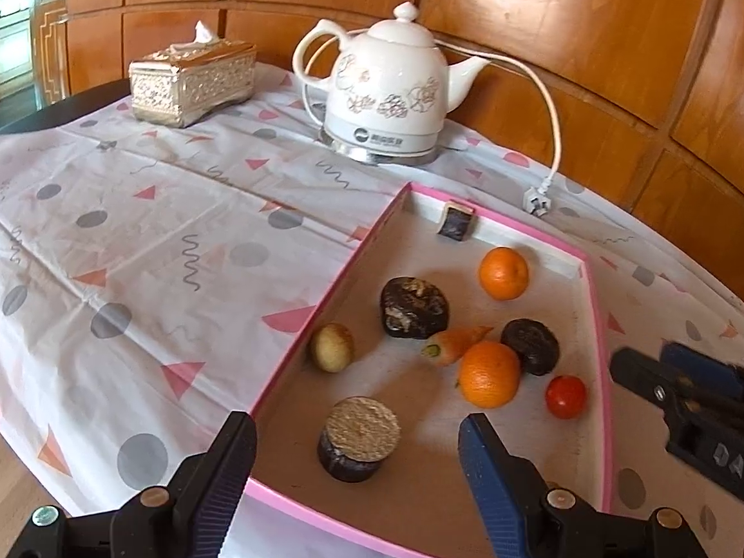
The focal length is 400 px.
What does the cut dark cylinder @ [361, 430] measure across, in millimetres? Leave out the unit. 31
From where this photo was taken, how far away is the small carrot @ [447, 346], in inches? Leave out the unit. 8.9
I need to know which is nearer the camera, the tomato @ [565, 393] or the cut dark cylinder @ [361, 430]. cut dark cylinder
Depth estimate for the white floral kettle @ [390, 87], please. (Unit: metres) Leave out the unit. 0.376
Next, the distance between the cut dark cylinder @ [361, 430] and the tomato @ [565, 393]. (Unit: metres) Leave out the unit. 0.133
